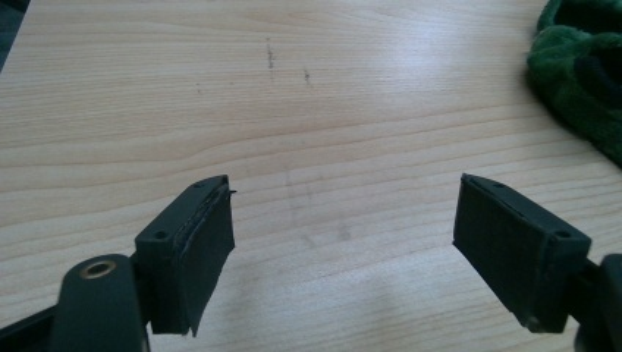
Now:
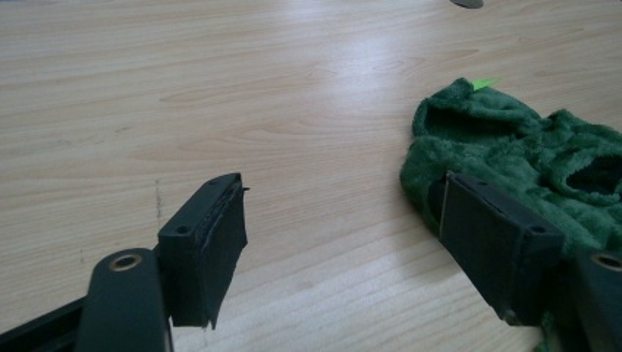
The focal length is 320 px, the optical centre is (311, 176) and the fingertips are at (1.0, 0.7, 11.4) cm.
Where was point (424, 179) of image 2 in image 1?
[563, 57]
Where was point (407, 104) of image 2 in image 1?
[528, 8]
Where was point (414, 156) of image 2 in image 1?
[546, 41]
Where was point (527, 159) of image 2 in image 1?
out of view
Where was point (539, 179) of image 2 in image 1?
out of view
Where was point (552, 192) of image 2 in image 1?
out of view
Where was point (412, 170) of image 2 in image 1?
[547, 51]
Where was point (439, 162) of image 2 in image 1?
[584, 39]
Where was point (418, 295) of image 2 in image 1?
[543, 175]
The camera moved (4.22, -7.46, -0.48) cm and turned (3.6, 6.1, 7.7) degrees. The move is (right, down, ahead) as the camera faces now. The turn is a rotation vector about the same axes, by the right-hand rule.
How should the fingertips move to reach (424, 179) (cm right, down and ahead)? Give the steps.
Match in image 1: (563, 57)
Lens distortion: small
With the camera's turn undone = (563, 57) rotated by (-3.6, -6.1, -7.7) degrees = (492, 59)
Parallax in y = 59 - 179 = -120 px
Pixels from centre = 59 - 176 = -117 px
Depth = (focal length * move down - pixels from centre * move ahead) / parallax = (320 * (-7.46) - (-117) * (-0.48)) / (-120) = (-2387.2 - 56.16) / (-120) = -2443.36 / (-120) = 20.4 cm
Right of the camera = (x - centre x) * depth / focal length = (424 - 311) * 20.4 / 320 = 7.2 cm
Down from the camera = (y - centre y) * depth / focal length = (179 - 176) * 20.4 / 320 = 0.2 cm
From the fingertips = (right, down, depth) - fingertips = (7.2, 0.2, 20.4) - (1.0, 0.7, 11.4) = (6.2, -0.5, 9.0) cm
Between the fingers? no
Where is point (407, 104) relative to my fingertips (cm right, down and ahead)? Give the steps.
Match in image 1: (528, 8)
Lens distortion: small
With the camera's turn undone = (528, 8) rotated by (-3.6, -6.1, -7.7) degrees = (455, 19)
Parallax in y = 19 - 104 = -85 px
Pixels from centre = 19 - 176 = -157 px
Depth = (focal length * move down - pixels from centre * move ahead) / parallax = (320 * (-7.46) - (-157) * (-0.48)) / (-85) = (-2387.2 - 75.36) / (-85) = -2462.56 / (-85) = 29.0 cm
Right of the camera = (x - centre x) * depth / focal length = (407 - 311) * 29.0 / 320 = 8.7 cm
Down from the camera = (y - centre y) * depth / focal length = (104 - 176) * 29.0 / 320 = -6.5 cm
From the fingertips = (right, down, depth) - fingertips = (8.7, -6.5, 29.0) - (1.0, 0.7, 11.4) = (7.7, -7.2, 17.6) cm
Between the fingers? no
